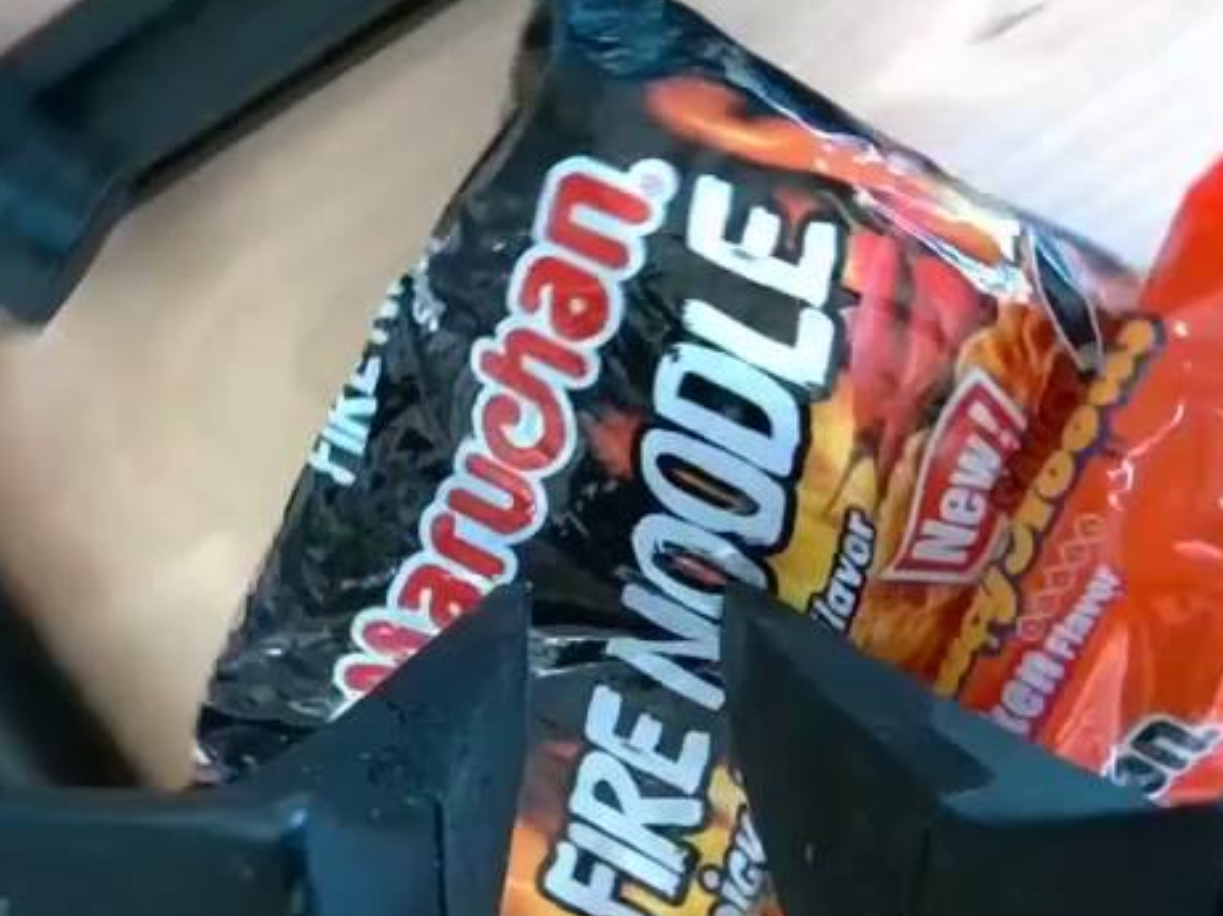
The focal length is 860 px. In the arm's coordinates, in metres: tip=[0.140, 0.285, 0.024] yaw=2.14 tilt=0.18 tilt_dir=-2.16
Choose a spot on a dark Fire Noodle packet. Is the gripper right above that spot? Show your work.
Dark Fire Noodle packet: at (668, 435)
Where the gripper would land: (621, 612)
Error right in the picture ≈ 0.006 m
Error up in the picture ≈ 0.022 m
Picture right, in the arm's axes = (cos(yaw), sin(yaw)) = (cos(2.14), sin(2.14)) = (-0.539, 0.842)
Picture up, in the arm's axes = (-sin(yaw), cos(yaw)) = (-0.842, -0.539)
Move = error right × picture right + error up × picture up = 0.006 × (-0.539, 0.842) + 0.022 × (-0.842, -0.539) = (-0.022, -0.007) m
Goal = tip + move = (0.140, 0.285) + (-0.022, -0.007) = (0.118, 0.278) m
Distance to move = √((-0.022)² + (-0.007)²) = 0.023 m
Lined up (within 0.02 m)? 0.023 ≥ 0.02, so no
